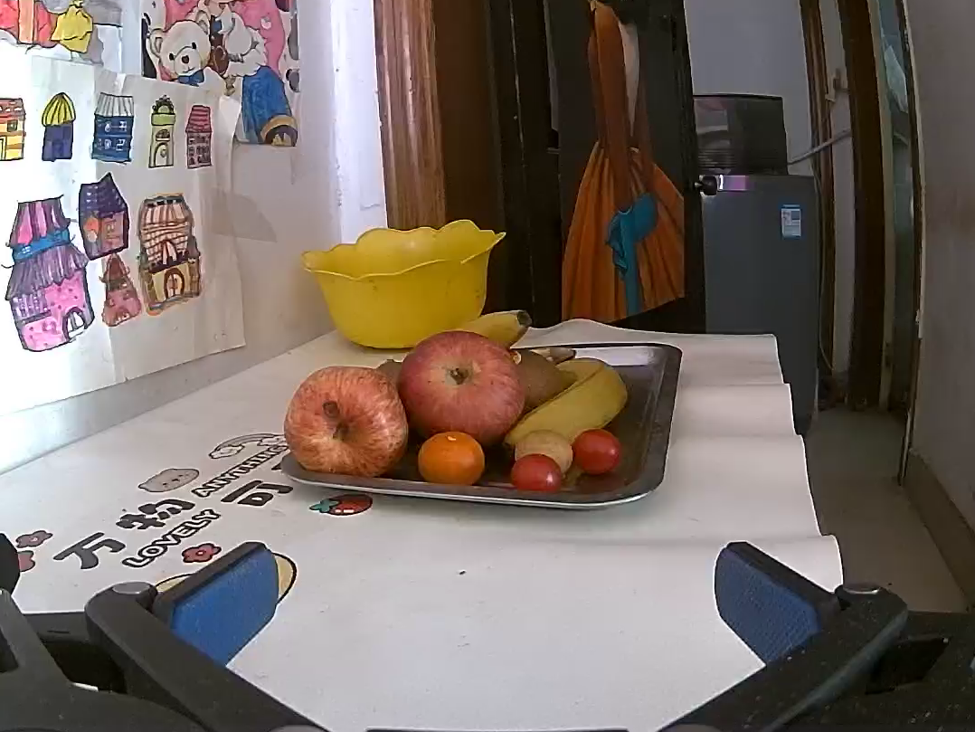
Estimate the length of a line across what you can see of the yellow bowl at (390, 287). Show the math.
Real size ~ 16.9 cm
Edge pixels: (329, 309), (489, 253)
Size in the image = sqrt((489 - 329)**2 + (309 - 253)**2) = 170 px
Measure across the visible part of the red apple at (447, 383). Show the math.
Real size ~ 6.8 cm
Edge pixels: (399, 376), (524, 395)
Size in the image = sqrt((524 - 399)**2 + (395 - 376)**2) = 126 px
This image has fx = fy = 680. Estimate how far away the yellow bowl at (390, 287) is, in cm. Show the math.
Depth = focal length * real size / size in the image = 680 * 16.9 / 170 = 67.6 cm
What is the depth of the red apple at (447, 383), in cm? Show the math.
Depth = focal length * real size / size in the image = 680 * 6.8 / 126 = 36.7 cm
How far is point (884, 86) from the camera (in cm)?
201.0
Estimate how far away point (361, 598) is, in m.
0.240
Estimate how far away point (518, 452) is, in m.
0.339
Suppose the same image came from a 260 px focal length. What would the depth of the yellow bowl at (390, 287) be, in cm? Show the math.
Depth = focal length * real size / size in the image = 260 * 16.9 / 170 = 25.8 cm
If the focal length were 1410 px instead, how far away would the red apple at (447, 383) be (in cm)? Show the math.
Depth = focal length * real size / size in the image = 1410 * 6.8 / 126 = 76.1 cm
